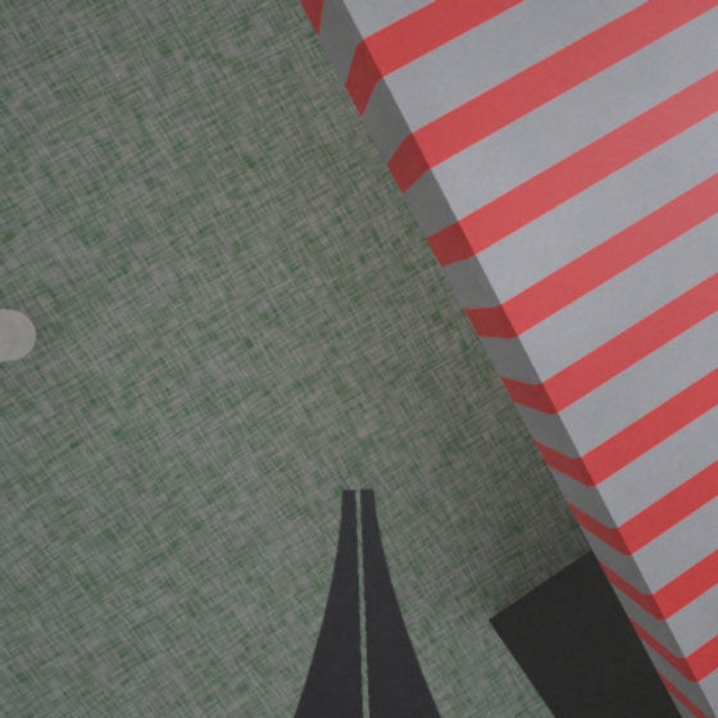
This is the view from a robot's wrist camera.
(1) Range to pixel (x=123, y=187)? I need it in inches.
Solution: About 35 in from the camera.
(2) Range to pixel (x=87, y=363)? I need it in inches.
Solution: About 35 in from the camera.
(3) Range to pixel (x=176, y=581)? I need it in inches.
Solution: About 38 in from the camera.
(4) Range to pixel (x=271, y=527)? I need it in inches.
Solution: About 39 in from the camera.
(5) Range to pixel (x=257, y=266)? I need it in inches.
Solution: About 37 in from the camera.
(6) Range to pixel (x=708, y=73)? I need it in inches.
Solution: About 6 in from the camera.
(7) How much distance separates the camera from pixel (x=544, y=117)? I need it in inches.
Solution: It's roughly 6 in from the lens.
